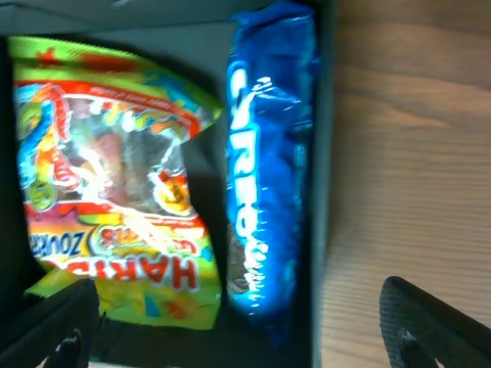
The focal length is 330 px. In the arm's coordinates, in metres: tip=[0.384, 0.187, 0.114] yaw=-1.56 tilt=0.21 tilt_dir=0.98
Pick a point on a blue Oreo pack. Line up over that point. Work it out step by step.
Blue Oreo pack: pixel (272, 60)
Where the gripper would land: (262, 204)
Error right in the image ≈ 0.003 m
Error up in the image ≈ 0.069 m
Image right, in the arm's axes = (cos(yaw), sin(yaw)) = (cos(-1.56), sin(-1.56)) = (0.011, -1.000)
Image up, in the arm's axes = (-sin(yaw), cos(yaw)) = (1.000, 0.011)
Move = error right · image right + error up · image up = 0.003 · (0.011, -1.000) + 0.069 · (1.000, 0.011) = (0.069, -0.002) m
New position = tip + move = (0.384, 0.187) + (0.069, -0.002) = (0.453, 0.185) m
Distance to move = √(0.069² + (-0.002)²) = 0.069 m
Lined up before the move (within 0.02 m)? 0.069 ≥ 0.02, so no
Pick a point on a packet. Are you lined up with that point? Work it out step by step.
Packet: pixel (110, 112)
Where the gripper would land: (262, 204)
Error right in the image ≈ -0.087 m
Error up in the image ≈ 0.043 m
Image right, in the arm's axes = (cos(yaw), sin(yaw)) = (cos(-1.56), sin(-1.56)) = (0.011, -1.000)
Image up, in the arm's axes = (-sin(yaw), cos(yaw)) = (1.000, 0.011)
Move = error right · image right + error up · image up = -0.087 · (0.011, -1.000) + 0.043 · (1.000, 0.011) = (0.042, 0.087) m
New position = tip + move = (0.384, 0.187) + (0.042, 0.087) = (0.426, 0.274) m
Distance to move = √(0.042² + 0.087²) = 0.097 m
Lined up (within 0.02 m)? 0.097 ≥ 0.02, so no
